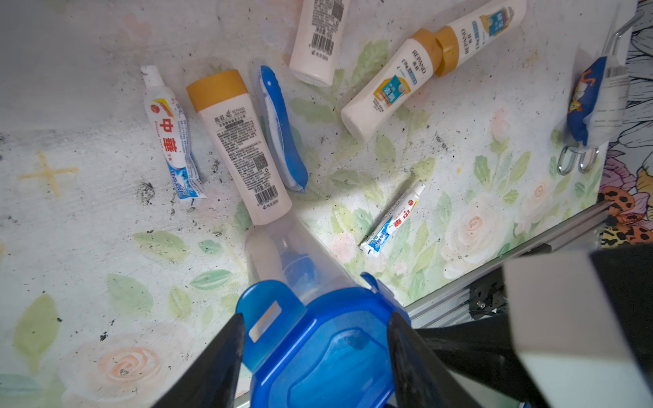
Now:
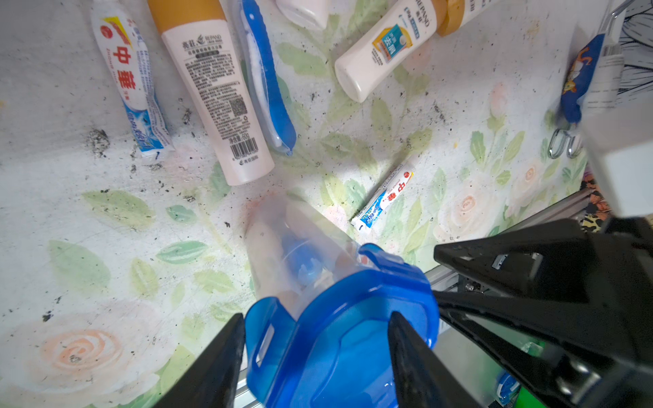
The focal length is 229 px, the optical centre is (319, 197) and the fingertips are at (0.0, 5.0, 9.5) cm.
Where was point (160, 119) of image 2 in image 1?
[194, 172]
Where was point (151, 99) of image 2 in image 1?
[188, 157]
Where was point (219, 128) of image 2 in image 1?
[245, 181]
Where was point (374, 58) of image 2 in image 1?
[375, 106]
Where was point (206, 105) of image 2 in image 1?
[234, 164]
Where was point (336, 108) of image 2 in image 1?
[343, 148]
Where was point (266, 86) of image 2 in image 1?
[282, 138]
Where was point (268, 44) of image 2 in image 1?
[282, 102]
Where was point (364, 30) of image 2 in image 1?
[367, 79]
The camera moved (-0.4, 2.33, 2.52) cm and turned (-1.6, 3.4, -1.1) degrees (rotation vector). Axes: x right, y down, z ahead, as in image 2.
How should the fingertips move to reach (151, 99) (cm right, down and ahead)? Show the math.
In image 1: (188, 157)
Lens distortion: small
Corrected for the turn = (188, 157) rotated by (1.6, -3.4, 1.1) degrees = (169, 146)
Disparity in y = 146 - 99 = 47 px
Pixels from centre = 146 - 197 = -51 px
Depth = (focal length · move down - pixels from centre · move ahead) / disparity = (229 · 2.33 - (-51) · 2.52) / 47 = (533.57 - (-128.52)) / 47 = 662.09 / 47 = 14.1 cm
Right of the camera ≈ -10.3 cm
Down from the camera ≈ -5.7 cm
Offset = (right, down, depth) - fingertips = (-10.3, -5.7, 14.1) - (0.0, 5.0, 9.5) = (-10.3, -10.7, 4.6) cm
If I closed now, would that point be between the fingertips? no
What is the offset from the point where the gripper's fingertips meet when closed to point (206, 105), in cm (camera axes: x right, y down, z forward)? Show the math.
In image 1: (234, 164)
Lens distortion: small, but non-square pixels can throw off triangulation
Depth ≈ 15.4 cm
Right of the camera ≈ -7.6 cm
Down from the camera ≈ -5.8 cm
Offset = (right, down, depth) - fingertips = (-7.6, -5.8, 15.4) - (0.0, 5.0, 9.5) = (-7.6, -10.8, 5.9) cm
If I closed now, would that point be between the fingertips? no
